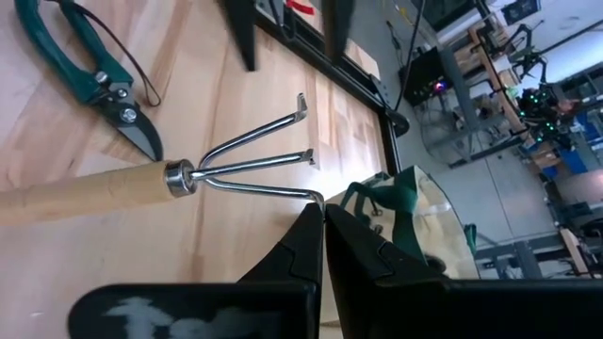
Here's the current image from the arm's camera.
Which of the wooden-handled rake at (x=105, y=192) and point (x=175, y=244) is the camera farther from? Answer in a sentence.
Answer:
Of the wooden-handled rake at (x=105, y=192) and point (x=175, y=244), the one with the larger depth is point (x=175, y=244).
What is the depth value of point (x=340, y=154)? Tell me briefly.
Answer:
The distance between the lens and point (x=340, y=154) is 48 cm.
Answer this for the image: point (x=547, y=149) closer to the camera than point (x=436, y=170)? Answer yes or no.
Answer:
no
So which is further, point (x=175, y=125) or point (x=499, y=146)? Answer in a sentence.
Answer:
From the camera's viewpoint, the farther of point (x=175, y=125) and point (x=499, y=146) is point (x=499, y=146).
